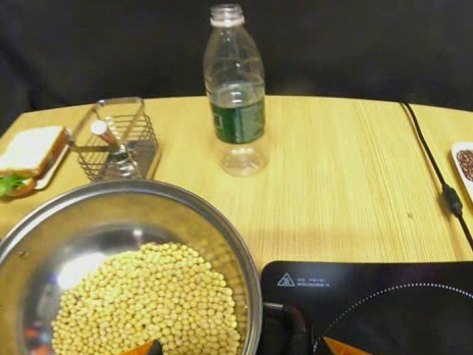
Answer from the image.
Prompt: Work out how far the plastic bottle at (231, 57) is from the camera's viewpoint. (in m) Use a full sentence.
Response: The range from the camera to the plastic bottle at (231, 57) is 0.282 m.

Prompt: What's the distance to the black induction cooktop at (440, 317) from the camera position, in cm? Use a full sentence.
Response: The range from the camera to the black induction cooktop at (440, 317) is 21.6 cm.

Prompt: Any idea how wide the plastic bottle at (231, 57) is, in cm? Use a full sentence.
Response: A gripper closing on the plastic bottle at (231, 57) needs an opening of about 5.8 cm.

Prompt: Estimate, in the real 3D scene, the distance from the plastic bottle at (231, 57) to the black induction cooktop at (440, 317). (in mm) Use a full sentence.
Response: The black induction cooktop at (440, 317) lies at a distance from the plastic bottle at (231, 57) of about 322 mm.

